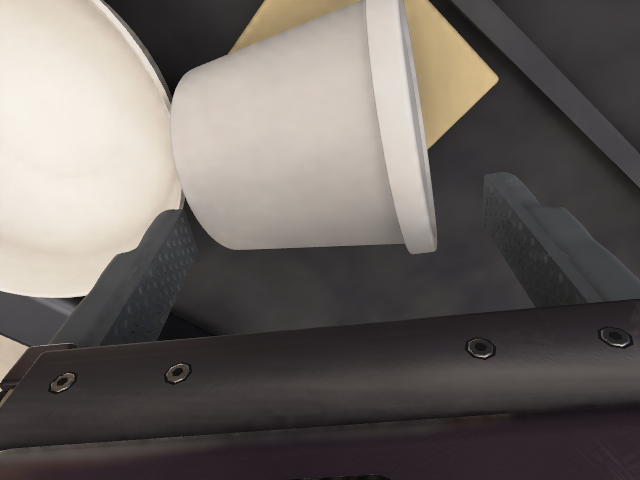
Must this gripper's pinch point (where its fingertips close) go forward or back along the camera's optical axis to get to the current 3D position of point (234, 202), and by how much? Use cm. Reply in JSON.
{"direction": "back", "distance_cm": 2.1}

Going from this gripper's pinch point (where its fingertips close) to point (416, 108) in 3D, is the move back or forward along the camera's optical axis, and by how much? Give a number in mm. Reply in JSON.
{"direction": "forward", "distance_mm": 23}

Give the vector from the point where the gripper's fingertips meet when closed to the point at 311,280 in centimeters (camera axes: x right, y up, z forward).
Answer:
(-1.0, -3.4, 9.7)

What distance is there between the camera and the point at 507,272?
0.26m

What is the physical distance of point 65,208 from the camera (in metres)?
0.22

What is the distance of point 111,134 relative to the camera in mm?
206

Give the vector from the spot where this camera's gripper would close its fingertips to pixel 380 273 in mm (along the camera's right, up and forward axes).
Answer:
(31, -30, 93)

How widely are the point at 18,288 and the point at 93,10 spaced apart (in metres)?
0.13

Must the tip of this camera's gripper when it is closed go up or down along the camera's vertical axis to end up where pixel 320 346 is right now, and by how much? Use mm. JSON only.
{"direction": "down", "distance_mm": 28}

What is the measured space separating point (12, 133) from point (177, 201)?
0.332 feet

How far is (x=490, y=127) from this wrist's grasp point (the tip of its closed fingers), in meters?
0.10

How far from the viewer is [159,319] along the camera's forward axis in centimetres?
13.3

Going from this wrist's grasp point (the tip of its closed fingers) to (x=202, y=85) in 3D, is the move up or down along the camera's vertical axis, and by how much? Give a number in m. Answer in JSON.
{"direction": "up", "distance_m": 0.042}

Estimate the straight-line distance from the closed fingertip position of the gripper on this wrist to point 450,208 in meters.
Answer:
0.10

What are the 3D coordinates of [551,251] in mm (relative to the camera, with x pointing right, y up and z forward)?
(59, -3, 110)

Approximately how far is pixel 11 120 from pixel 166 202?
0.277ft

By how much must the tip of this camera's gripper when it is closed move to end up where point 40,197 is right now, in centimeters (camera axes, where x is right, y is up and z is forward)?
(-14.9, 1.2, 5.6)

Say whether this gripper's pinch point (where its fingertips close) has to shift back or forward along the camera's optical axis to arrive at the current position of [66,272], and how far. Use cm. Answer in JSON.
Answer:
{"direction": "forward", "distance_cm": 4.8}

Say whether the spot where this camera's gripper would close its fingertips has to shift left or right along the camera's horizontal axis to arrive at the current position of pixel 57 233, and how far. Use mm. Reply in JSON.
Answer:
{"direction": "left", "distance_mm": 141}

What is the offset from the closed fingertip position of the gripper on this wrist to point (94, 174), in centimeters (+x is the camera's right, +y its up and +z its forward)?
(-12.0, 2.4, 5.4)
